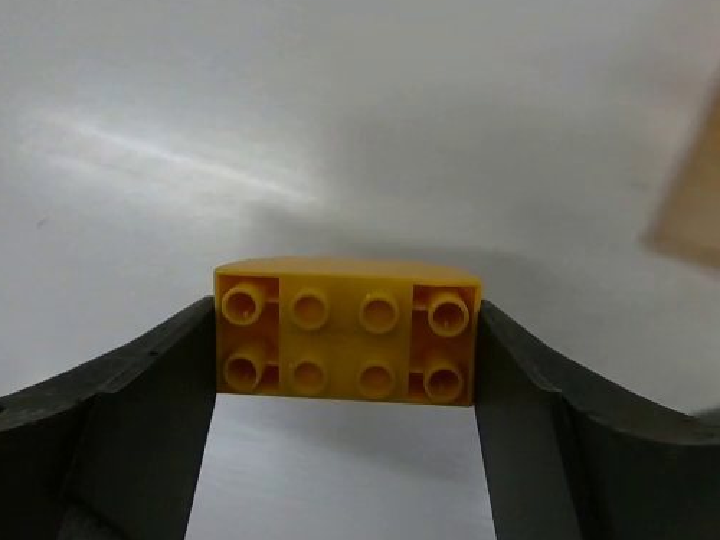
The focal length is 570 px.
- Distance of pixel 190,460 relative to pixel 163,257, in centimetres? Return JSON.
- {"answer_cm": 10.4}
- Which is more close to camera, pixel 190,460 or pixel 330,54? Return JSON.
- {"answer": "pixel 190,460"}
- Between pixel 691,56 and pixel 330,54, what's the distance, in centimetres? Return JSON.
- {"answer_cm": 13.3}
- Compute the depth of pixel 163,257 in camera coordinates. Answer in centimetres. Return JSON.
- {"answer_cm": 21.0}
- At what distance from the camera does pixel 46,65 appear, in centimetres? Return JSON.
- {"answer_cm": 19.8}
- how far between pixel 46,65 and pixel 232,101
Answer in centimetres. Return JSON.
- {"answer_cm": 6.7}
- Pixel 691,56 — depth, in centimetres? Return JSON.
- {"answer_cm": 20.1}
